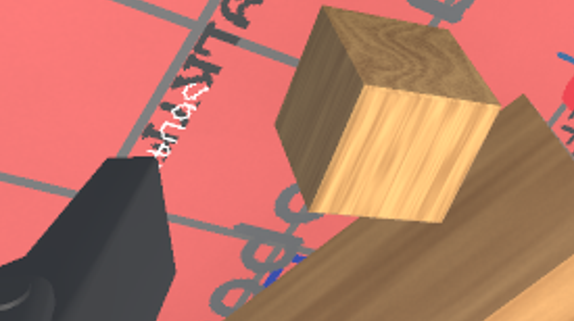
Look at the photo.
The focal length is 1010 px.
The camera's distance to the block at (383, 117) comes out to 5.6 in.
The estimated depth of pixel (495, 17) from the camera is 6.5 in.
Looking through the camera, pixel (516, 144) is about 6.8 in away.
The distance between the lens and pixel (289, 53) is 6.3 in.
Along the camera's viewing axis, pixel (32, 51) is 5.9 in out.
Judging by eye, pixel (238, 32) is 6.1 in from the camera.
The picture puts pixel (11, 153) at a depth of 6.3 in.
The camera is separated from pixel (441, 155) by 5.9 in.
